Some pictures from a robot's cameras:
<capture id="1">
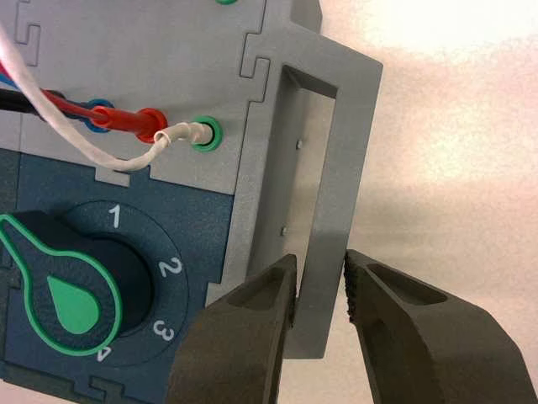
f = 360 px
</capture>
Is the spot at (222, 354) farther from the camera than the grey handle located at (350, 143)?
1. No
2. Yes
1

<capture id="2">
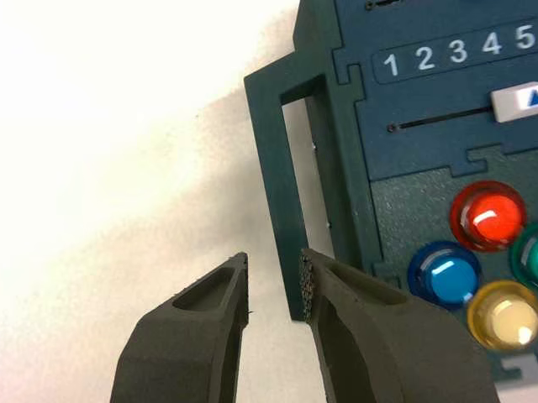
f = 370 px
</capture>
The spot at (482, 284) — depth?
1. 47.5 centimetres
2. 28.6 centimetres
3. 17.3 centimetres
3

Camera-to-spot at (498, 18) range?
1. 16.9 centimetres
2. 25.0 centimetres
1

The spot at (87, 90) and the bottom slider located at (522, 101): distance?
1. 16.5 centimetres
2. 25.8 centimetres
2

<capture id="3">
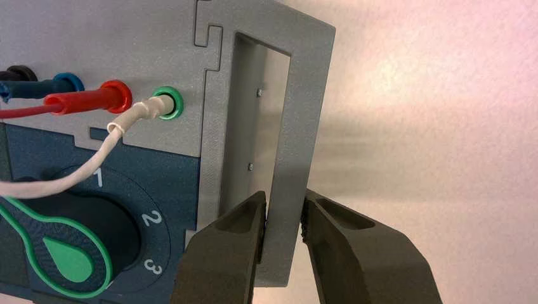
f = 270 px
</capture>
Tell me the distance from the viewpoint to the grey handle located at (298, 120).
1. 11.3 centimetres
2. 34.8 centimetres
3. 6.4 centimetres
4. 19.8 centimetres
1

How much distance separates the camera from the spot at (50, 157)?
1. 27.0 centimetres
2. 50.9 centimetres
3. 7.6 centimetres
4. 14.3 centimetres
4

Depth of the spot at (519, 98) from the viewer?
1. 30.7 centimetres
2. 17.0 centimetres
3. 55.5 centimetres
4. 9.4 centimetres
2

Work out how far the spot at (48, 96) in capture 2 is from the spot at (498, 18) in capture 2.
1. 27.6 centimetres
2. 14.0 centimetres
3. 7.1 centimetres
1

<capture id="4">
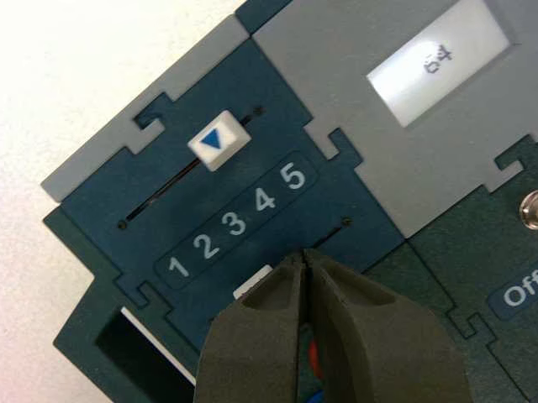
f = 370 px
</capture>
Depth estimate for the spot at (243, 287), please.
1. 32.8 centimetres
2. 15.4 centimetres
2

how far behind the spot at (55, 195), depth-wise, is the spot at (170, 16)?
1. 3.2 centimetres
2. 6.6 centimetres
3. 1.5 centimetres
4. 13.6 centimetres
2

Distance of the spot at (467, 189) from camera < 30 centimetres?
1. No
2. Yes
2

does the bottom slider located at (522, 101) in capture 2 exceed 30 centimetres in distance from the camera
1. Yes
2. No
2

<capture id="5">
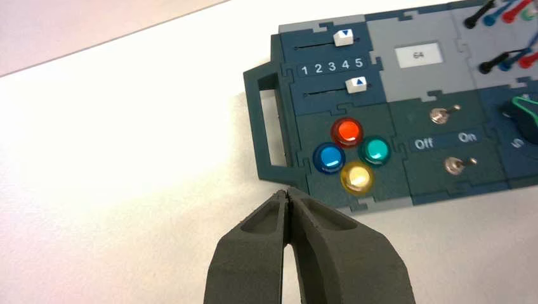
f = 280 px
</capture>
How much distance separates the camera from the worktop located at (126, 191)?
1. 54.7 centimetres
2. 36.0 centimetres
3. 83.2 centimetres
2

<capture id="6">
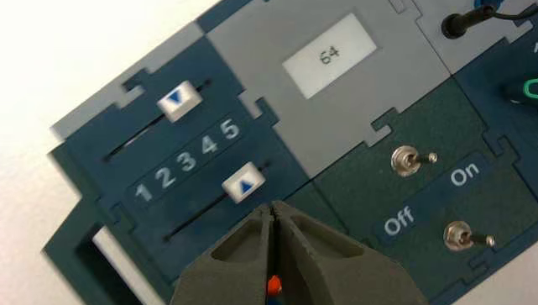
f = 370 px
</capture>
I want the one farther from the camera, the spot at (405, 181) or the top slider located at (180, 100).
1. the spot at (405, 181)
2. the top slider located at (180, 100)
1

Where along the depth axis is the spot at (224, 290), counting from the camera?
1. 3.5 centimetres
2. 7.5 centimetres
2

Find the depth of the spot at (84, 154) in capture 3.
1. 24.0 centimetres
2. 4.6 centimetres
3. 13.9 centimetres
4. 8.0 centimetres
3

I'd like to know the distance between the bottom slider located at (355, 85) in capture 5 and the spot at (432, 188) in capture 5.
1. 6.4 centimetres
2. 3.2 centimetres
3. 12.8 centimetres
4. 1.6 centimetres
3

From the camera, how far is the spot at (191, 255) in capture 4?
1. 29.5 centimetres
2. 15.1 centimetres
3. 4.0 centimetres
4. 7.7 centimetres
2

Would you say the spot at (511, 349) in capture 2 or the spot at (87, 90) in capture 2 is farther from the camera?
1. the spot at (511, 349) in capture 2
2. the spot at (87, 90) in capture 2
2

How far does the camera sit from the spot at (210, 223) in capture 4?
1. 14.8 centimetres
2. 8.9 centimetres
1

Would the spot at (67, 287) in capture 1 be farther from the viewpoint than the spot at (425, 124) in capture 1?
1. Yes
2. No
2

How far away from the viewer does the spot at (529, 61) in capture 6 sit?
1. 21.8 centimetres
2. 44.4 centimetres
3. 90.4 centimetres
1

